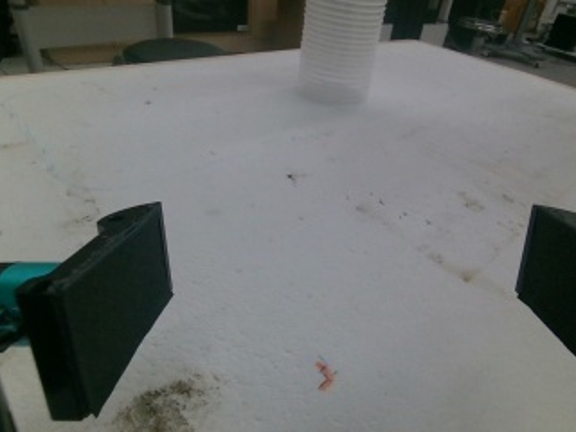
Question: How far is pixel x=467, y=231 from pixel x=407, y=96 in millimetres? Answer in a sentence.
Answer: The 3D distance between pixel x=467, y=231 and pixel x=407, y=96 comes to 253 mm.

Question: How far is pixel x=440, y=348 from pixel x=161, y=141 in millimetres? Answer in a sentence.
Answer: The real-world distance between pixel x=440, y=348 and pixel x=161, y=141 is approximately 219 mm.

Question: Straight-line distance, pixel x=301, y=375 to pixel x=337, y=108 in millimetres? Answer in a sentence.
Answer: The distance separating pixel x=301, y=375 and pixel x=337, y=108 is roughly 282 mm.

